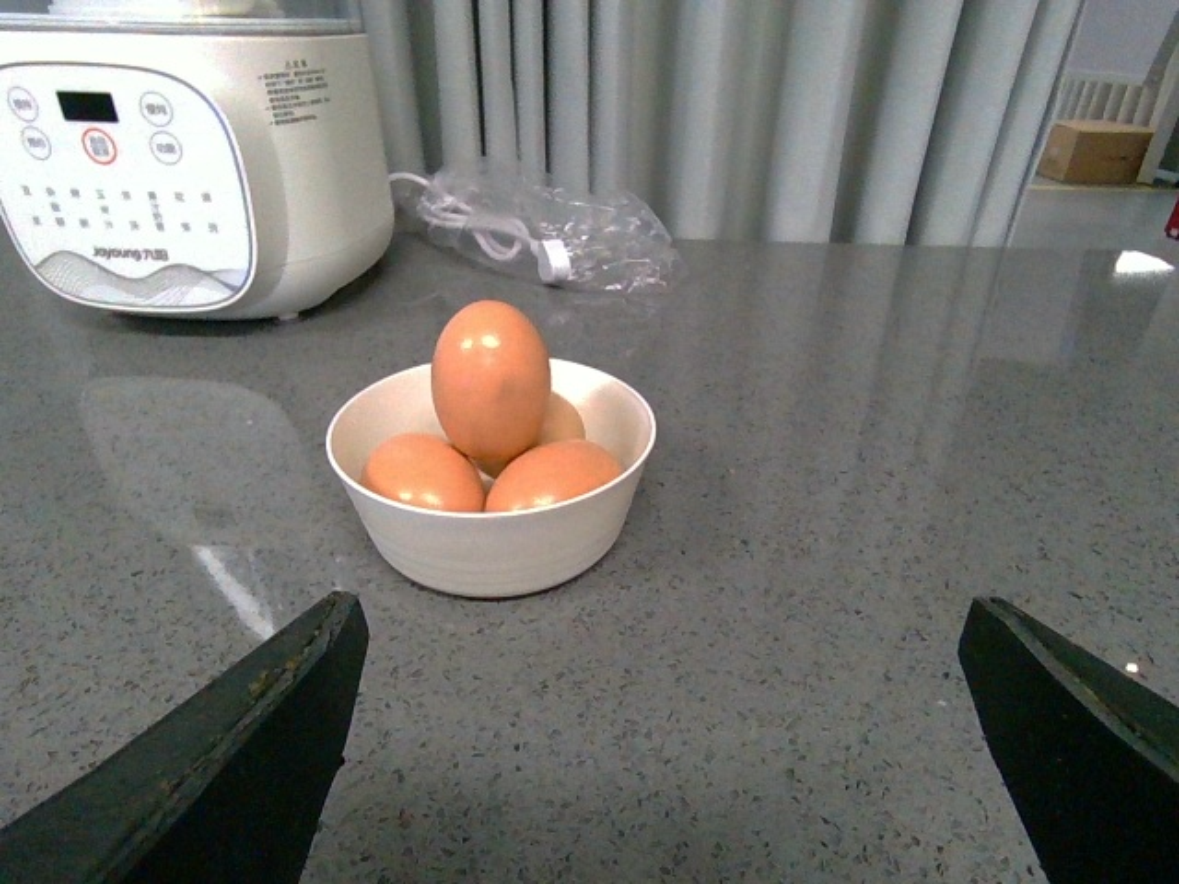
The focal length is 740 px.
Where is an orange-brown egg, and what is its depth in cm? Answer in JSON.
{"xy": [415, 468], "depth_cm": 25.2}
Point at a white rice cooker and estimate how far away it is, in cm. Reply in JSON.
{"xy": [194, 151], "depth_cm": 38.3}
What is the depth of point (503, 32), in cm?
59.1
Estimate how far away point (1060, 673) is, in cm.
8.2
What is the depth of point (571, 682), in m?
0.22
